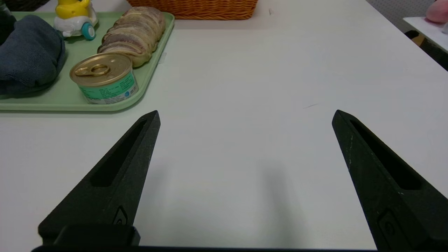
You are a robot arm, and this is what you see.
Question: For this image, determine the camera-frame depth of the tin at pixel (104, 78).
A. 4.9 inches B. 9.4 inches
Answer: B. 9.4 inches

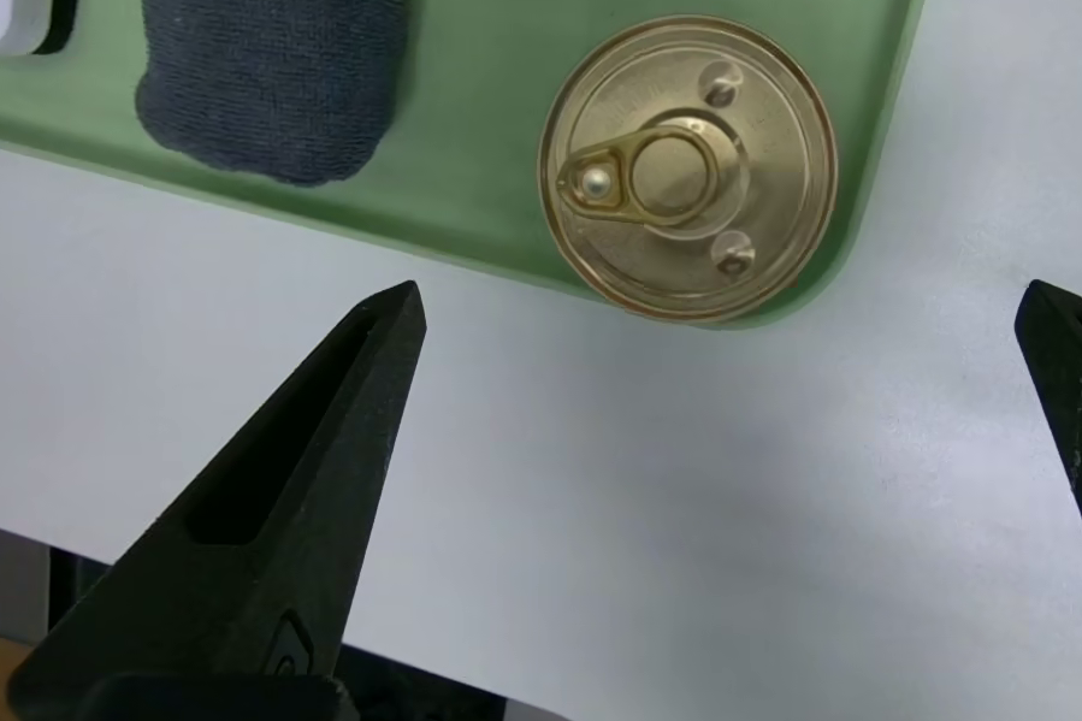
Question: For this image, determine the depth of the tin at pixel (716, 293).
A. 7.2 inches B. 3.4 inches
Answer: A. 7.2 inches

